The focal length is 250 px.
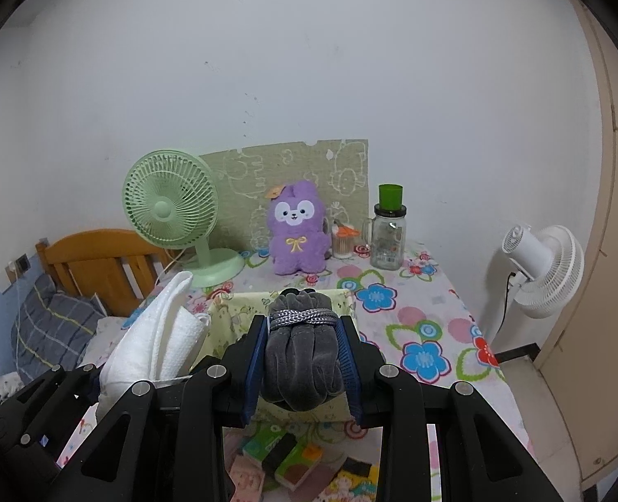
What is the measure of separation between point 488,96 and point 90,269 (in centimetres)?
148.7

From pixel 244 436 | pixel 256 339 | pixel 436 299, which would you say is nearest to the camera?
pixel 256 339

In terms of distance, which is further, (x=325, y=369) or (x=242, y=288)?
(x=242, y=288)

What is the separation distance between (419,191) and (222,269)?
1.772ft

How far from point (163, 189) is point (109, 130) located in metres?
0.457

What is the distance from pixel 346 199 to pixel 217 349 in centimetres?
47.7

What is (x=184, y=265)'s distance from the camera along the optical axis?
0.623 metres

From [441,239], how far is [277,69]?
0.635 m

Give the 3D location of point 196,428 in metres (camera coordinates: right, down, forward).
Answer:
(-0.029, 0.046, 0.049)

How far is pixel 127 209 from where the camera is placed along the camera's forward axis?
0.426 m

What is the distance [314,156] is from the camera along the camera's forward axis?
593 mm

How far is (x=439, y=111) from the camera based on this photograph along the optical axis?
51.3 cm

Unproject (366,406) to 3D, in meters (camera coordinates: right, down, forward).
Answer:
(0.017, 0.046, 0.063)

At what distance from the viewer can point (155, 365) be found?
7.0cm

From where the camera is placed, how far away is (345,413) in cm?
23.8

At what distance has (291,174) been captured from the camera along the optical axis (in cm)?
61.6

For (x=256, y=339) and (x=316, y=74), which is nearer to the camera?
(x=256, y=339)

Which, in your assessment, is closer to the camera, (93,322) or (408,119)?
(408,119)

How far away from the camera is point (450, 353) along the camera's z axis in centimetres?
32.6

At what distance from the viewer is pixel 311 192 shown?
0.597 metres

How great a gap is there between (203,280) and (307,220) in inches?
10.95

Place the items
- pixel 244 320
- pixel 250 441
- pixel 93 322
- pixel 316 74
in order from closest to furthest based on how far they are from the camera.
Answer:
pixel 250 441
pixel 244 320
pixel 316 74
pixel 93 322

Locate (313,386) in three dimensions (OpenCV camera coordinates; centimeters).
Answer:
(0.2, 5.5, 9.2)
